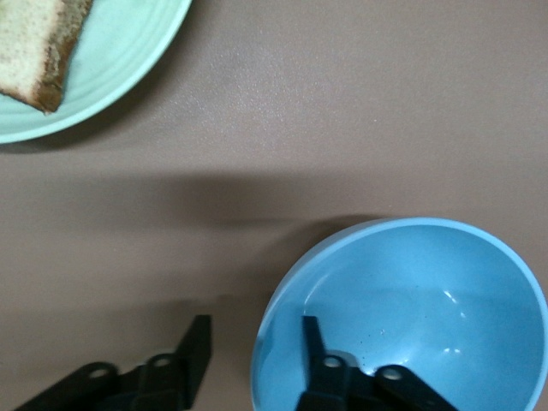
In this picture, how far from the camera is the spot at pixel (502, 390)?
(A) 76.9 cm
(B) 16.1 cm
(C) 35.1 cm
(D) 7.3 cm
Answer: B
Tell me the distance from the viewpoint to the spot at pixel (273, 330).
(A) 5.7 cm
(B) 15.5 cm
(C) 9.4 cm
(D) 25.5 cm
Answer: B
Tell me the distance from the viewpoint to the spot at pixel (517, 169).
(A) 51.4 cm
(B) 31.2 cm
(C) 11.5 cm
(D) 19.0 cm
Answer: D
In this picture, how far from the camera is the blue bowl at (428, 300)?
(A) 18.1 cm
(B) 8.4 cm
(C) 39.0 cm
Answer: A
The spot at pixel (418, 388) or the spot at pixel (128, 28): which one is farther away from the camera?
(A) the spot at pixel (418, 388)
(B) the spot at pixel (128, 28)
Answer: B
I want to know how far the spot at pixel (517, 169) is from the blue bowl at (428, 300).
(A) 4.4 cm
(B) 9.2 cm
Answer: B
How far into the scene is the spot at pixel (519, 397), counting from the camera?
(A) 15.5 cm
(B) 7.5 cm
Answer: A
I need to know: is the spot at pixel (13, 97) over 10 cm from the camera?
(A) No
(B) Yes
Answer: B
